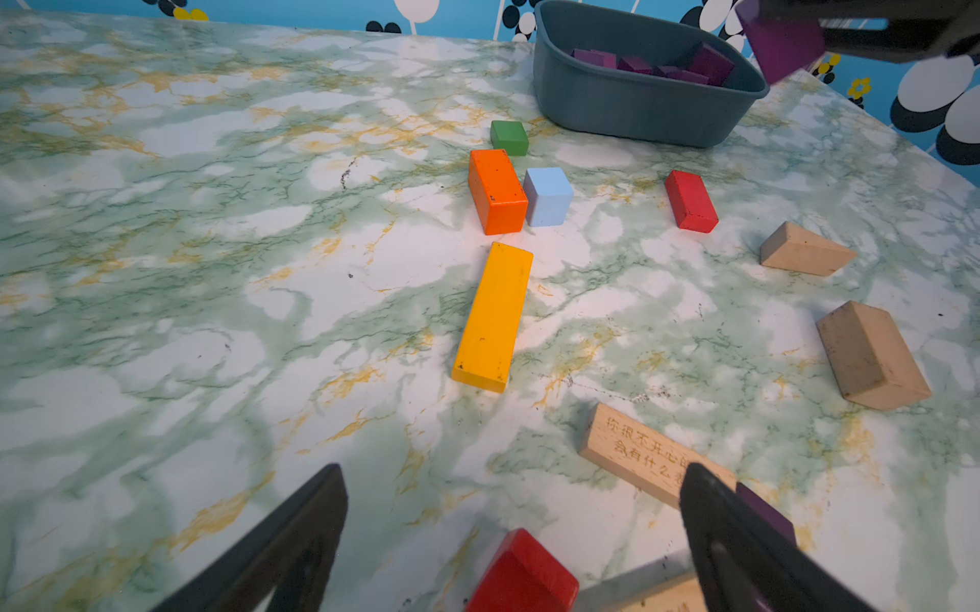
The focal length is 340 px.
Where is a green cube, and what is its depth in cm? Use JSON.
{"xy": [508, 136], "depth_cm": 31.4}
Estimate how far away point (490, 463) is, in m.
0.173
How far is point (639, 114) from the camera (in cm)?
34.4
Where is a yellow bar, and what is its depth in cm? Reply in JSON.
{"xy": [481, 368], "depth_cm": 18.4}
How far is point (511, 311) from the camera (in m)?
0.208
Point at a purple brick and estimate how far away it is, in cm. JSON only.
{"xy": [787, 41], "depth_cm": 19.3}
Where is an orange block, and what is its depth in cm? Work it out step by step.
Location: (495, 187)
Endpoints: (484, 150), (510, 232)
Apparent size = √((510 − 484)² + (232 − 150)²) = 86 px
Real size ≈ 6.5 cm
Depth = focal length × real size / apparent size = 340 × 6.5 / 86 = 25.7 cm
